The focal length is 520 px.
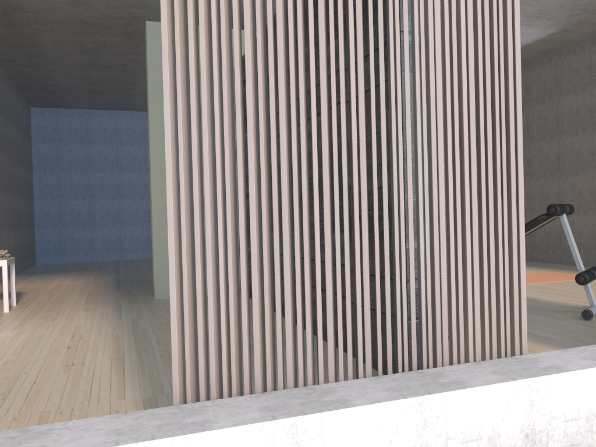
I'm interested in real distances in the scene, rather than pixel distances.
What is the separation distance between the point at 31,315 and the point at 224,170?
11.2 feet

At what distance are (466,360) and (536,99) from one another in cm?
635

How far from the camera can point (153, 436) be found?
108 cm

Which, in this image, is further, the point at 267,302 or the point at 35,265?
the point at 35,265

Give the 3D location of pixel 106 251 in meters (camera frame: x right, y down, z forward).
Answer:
(-3.52, 0.51, 9.47)

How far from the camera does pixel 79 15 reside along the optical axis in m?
5.11

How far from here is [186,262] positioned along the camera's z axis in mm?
1285

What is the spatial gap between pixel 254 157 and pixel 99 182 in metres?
8.83

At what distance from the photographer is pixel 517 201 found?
1.65m

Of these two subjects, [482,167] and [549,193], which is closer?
[482,167]

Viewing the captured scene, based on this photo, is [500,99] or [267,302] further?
[500,99]

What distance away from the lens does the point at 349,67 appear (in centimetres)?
145

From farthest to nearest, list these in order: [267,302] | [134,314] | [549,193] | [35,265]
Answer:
[35,265] → [549,193] → [134,314] → [267,302]

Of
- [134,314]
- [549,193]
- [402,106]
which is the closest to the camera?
[402,106]

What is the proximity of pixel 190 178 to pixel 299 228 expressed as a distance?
317 millimetres

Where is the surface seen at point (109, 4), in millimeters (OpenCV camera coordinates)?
(-1782, -2067, 4869)

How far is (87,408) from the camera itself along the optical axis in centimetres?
198

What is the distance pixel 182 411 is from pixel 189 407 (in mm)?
31

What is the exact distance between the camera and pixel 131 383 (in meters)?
2.27

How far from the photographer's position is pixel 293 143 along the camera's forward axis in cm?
138

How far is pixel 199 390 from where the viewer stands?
1.35 metres

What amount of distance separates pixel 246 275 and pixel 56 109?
9.14 metres

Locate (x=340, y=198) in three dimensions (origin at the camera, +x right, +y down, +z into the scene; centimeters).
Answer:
(22, -13, 267)
